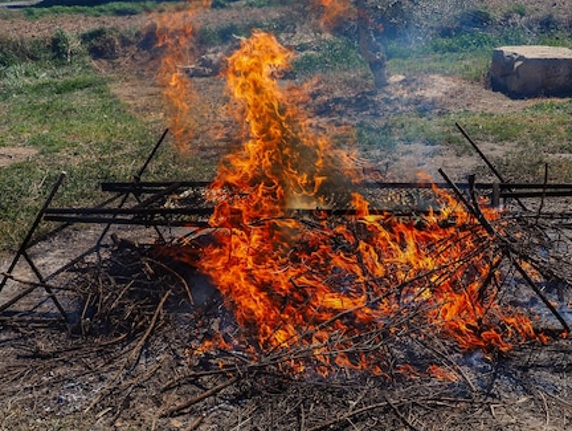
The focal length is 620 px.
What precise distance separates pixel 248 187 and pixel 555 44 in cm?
1861

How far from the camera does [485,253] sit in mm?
6062

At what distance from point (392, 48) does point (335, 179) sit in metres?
17.0

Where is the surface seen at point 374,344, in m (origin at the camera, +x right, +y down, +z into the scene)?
(0.83, 1.20, 5.81)

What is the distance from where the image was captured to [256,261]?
693 centimetres

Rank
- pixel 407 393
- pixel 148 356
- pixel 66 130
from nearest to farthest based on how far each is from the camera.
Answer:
pixel 407 393
pixel 148 356
pixel 66 130

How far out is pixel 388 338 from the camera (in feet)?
19.0

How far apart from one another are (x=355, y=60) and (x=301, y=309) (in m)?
17.6

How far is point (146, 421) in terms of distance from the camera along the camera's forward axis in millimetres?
5307

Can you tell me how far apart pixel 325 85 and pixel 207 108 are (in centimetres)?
396

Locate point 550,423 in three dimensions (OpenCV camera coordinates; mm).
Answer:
(2084, 1643, 4793)

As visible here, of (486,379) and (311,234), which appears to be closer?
(486,379)

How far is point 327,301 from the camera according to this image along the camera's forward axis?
6344mm

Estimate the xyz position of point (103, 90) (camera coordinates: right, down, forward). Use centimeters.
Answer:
(-621, -427, 2197)

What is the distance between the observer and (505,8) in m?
27.4

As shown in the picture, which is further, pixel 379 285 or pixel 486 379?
pixel 379 285

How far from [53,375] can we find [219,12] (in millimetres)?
30598

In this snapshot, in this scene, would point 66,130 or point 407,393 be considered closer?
point 407,393

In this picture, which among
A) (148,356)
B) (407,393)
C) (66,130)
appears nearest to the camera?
(407,393)

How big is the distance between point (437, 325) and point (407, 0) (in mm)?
13673

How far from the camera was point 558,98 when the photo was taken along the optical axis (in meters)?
17.0

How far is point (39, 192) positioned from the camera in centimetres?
1164

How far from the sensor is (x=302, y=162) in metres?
7.84
